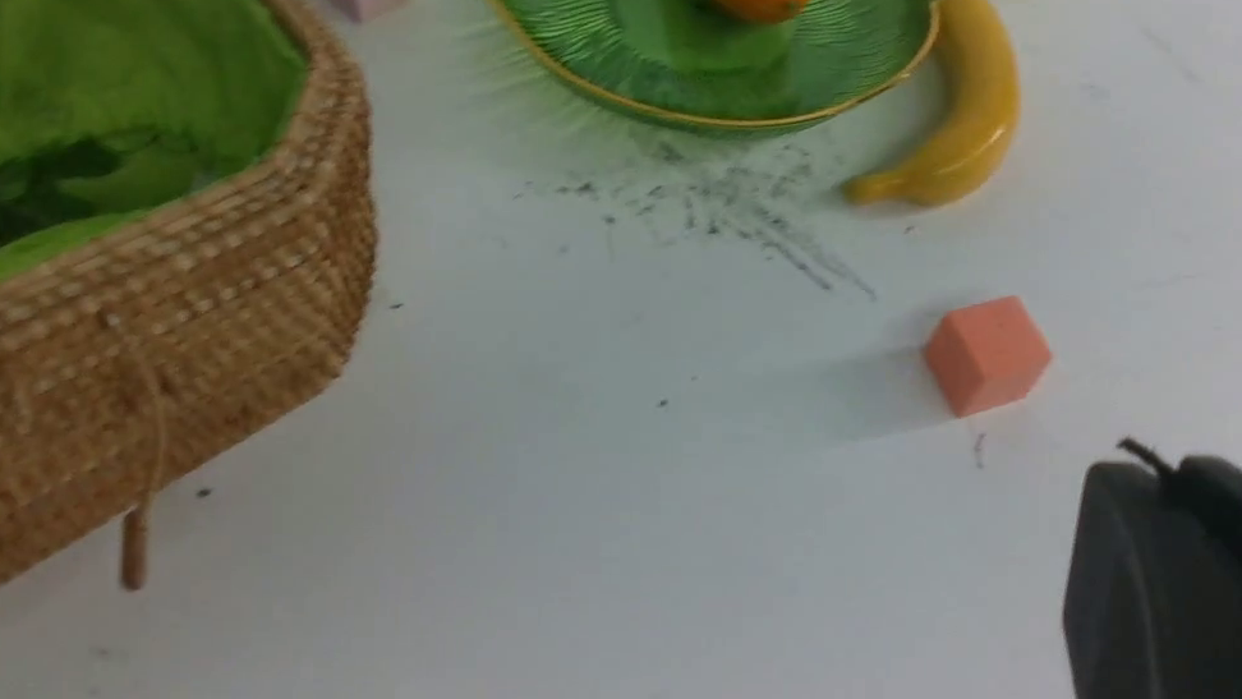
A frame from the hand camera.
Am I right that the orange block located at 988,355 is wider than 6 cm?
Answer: No
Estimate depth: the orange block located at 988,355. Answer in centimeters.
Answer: The camera is 48.8 cm from the orange block located at 988,355.
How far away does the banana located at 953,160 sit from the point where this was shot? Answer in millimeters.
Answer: It's 557 mm away.
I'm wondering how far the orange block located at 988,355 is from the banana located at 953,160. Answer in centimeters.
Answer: approx 11.2 cm
